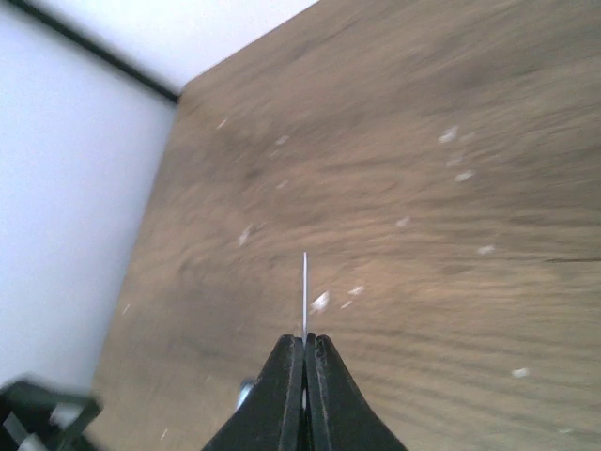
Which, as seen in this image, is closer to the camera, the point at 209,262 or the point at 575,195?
the point at 575,195

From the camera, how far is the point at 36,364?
0.647 metres

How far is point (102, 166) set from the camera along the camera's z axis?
75.0 cm

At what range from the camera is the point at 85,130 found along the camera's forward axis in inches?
28.79

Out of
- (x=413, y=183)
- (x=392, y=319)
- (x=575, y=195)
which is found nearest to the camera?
(x=575, y=195)

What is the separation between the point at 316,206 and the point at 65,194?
1.807 ft

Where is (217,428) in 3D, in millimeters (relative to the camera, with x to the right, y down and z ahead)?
(-90, 225, 403)

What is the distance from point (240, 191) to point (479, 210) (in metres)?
0.329

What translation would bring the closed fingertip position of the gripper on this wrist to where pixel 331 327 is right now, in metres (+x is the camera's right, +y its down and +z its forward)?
(0.029, 0.061, 0.248)

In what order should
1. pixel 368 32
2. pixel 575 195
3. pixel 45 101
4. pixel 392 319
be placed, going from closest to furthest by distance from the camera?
pixel 575 195, pixel 392 319, pixel 368 32, pixel 45 101

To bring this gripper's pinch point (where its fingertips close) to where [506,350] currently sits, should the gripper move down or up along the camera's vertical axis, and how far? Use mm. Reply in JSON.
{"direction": "down", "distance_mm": 49}

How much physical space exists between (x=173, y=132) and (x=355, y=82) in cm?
48.2

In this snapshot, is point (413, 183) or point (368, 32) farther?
point (368, 32)

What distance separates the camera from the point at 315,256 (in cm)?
38.6

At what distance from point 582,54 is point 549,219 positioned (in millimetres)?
130

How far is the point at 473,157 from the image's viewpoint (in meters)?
0.301

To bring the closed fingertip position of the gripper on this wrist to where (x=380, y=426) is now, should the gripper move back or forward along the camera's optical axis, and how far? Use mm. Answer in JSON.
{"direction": "back", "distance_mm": 41}

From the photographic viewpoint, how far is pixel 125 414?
1.782 ft

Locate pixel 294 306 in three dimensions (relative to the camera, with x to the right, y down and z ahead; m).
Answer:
(-0.004, 0.085, 0.383)

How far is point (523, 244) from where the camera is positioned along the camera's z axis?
25.5cm

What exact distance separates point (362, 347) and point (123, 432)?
1.407 feet

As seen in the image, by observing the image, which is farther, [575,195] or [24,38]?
[24,38]

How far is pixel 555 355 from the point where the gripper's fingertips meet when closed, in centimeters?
20.7

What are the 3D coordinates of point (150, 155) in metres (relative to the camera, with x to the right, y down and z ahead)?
(-0.334, -0.158, 0.823)

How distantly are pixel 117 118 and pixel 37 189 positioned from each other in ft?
0.714

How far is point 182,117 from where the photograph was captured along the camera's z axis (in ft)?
2.511

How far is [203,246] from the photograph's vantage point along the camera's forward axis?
1.786ft
